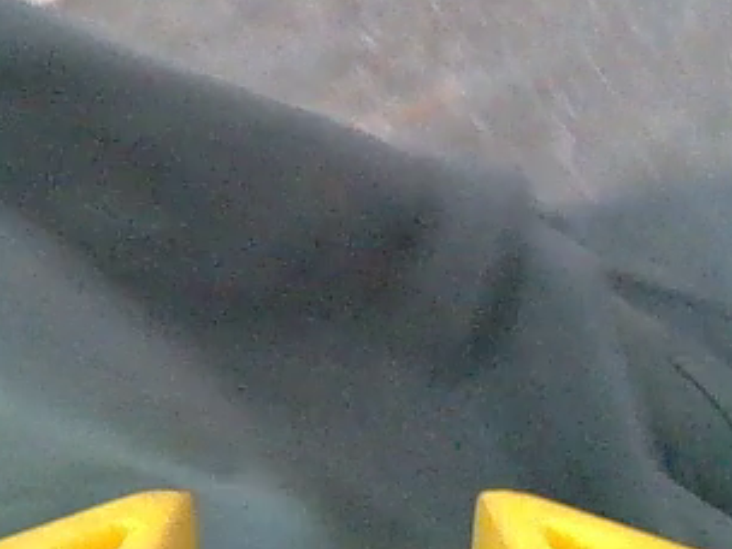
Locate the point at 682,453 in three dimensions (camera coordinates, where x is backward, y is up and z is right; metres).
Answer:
(-0.236, -0.043, 0.077)

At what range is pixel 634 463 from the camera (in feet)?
0.72

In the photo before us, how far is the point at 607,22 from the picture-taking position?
14.19 inches

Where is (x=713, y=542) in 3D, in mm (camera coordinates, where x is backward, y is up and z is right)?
(-212, -58, 75)

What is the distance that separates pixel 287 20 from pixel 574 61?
173 millimetres

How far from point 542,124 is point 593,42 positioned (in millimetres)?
39

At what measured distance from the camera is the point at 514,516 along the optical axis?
86 mm

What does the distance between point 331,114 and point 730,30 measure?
17.3 cm

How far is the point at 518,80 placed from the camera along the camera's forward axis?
372 mm

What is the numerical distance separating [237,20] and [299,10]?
4.5 cm

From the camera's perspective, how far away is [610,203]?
276mm

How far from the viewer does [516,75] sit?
37.3 centimetres

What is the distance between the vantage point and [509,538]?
8.2 cm

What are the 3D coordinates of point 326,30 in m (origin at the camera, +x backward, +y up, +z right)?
(-0.455, 0.121, -0.020)

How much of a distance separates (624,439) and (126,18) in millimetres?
451

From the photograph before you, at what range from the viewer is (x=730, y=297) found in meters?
0.25

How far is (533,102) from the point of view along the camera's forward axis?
36.3 cm
